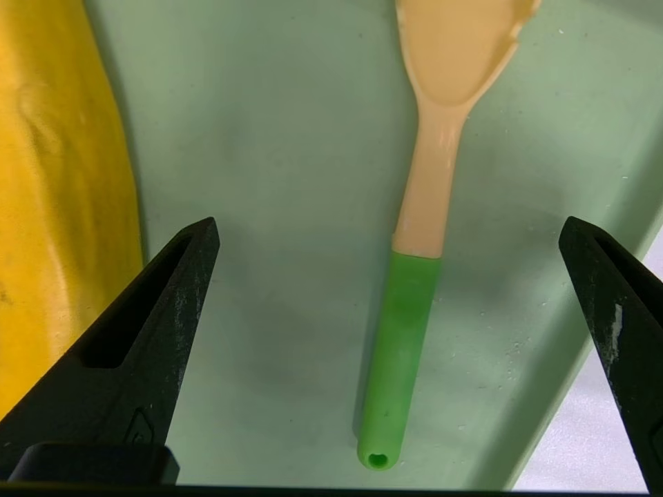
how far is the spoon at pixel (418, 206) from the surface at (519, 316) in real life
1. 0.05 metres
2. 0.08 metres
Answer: 1.
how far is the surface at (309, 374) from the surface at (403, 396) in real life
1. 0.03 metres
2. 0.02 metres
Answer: 1.
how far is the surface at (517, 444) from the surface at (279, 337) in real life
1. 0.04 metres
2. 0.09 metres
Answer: 2.
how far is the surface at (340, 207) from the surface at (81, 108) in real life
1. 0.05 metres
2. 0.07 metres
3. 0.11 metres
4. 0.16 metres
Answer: 2.
